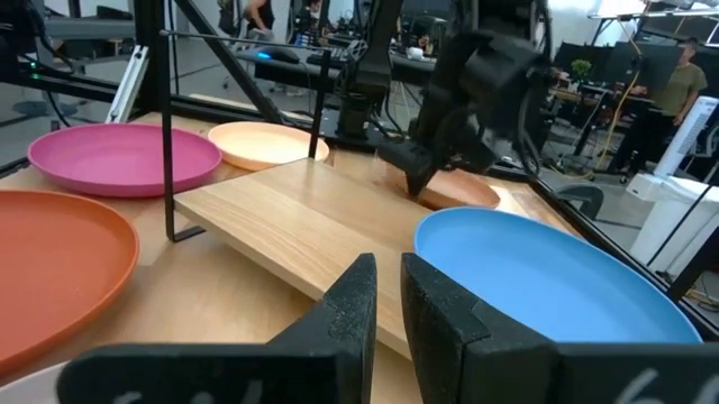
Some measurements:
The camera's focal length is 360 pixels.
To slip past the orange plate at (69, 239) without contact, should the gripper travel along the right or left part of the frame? right
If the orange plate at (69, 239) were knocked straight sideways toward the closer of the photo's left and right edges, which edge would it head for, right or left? left
